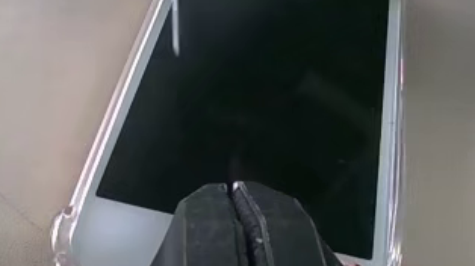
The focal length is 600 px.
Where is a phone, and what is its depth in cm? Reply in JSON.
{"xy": [256, 97], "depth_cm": 12.9}
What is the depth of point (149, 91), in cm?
12.4
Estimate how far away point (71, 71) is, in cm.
13.2
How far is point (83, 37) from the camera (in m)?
0.138
